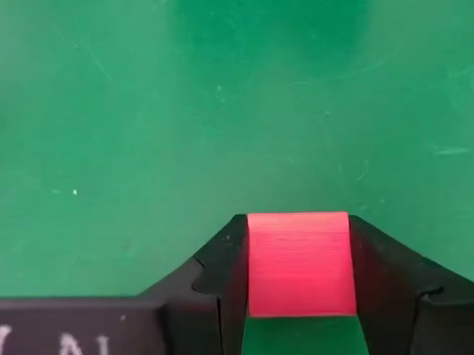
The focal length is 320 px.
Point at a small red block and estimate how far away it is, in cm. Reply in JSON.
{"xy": [298, 261], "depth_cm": 9.4}
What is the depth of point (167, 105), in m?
0.111
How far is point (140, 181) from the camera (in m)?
0.103
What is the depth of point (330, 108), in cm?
11.3
